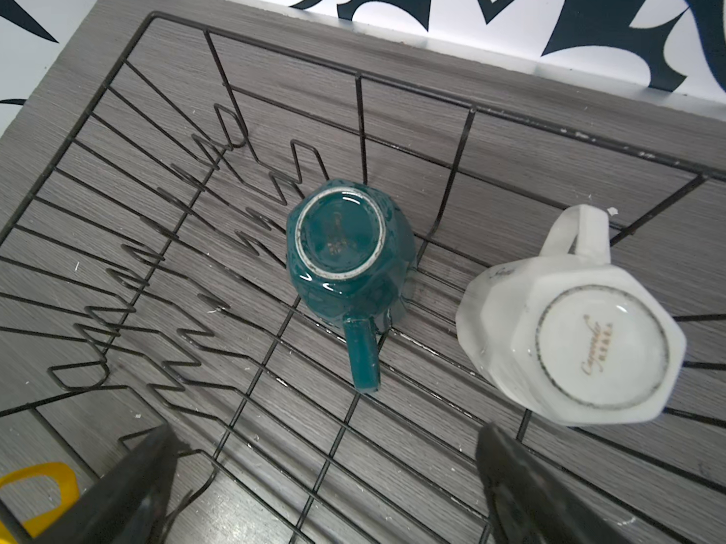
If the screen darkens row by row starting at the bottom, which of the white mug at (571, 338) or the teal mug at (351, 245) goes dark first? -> the white mug
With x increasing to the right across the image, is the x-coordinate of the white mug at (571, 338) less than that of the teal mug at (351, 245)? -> no
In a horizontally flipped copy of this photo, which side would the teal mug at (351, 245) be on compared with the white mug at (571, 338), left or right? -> right
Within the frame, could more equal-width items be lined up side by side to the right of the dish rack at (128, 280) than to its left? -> yes
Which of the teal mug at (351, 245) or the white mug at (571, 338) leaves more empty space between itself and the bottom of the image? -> the teal mug
